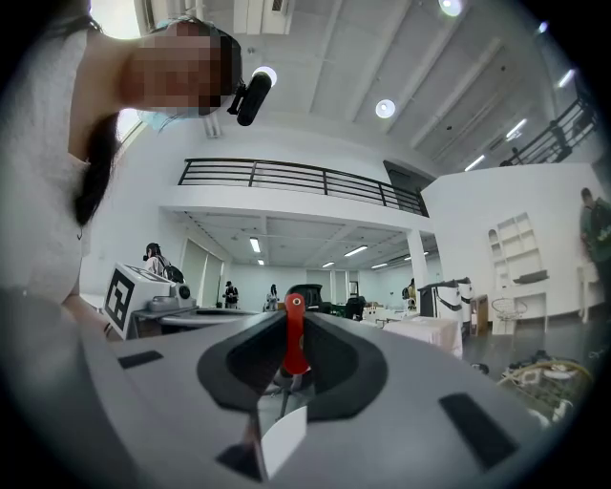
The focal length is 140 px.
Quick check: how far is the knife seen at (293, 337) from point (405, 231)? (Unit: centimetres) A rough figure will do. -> 371cm
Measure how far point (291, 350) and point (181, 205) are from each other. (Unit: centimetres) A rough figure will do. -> 282cm
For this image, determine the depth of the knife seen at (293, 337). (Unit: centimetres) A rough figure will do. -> 10cm
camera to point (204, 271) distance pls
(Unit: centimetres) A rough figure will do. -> 396cm
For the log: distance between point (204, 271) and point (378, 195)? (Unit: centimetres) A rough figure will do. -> 523cm
